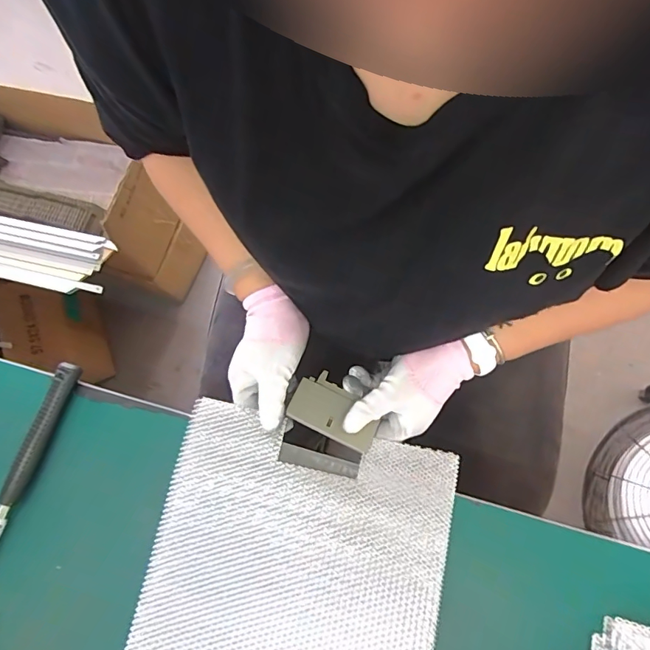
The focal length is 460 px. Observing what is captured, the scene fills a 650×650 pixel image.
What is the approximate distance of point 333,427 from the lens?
43.5cm

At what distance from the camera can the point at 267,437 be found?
437mm

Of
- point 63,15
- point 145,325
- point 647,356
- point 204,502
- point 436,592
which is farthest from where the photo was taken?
point 145,325

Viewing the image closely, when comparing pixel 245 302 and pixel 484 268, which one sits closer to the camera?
pixel 484 268

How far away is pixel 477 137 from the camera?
228 mm

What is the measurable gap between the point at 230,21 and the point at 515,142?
0.151 m

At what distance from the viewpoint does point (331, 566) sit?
40.3cm

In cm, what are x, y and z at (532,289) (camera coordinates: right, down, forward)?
(13.8, -2.4, 29.9)

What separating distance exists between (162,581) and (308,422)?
0.183 meters

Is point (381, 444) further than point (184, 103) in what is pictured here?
Yes

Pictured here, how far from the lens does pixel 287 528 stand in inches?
16.35

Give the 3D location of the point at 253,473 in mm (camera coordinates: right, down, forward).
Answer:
(-66, 137, 431)

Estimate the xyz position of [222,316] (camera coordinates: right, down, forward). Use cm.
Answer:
(-14.0, -1.2, 63.4)

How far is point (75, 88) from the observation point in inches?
61.18

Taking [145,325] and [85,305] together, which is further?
[145,325]

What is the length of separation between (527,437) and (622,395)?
72.6 centimetres

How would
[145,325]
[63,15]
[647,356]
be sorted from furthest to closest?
[145,325]
[647,356]
[63,15]

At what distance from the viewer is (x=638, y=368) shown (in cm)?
114.8

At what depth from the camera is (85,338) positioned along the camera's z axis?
1178mm

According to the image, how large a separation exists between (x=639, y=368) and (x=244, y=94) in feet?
4.144

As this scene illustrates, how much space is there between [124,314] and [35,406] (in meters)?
0.832

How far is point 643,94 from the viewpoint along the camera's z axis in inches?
7.62

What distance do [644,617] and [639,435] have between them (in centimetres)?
61.2
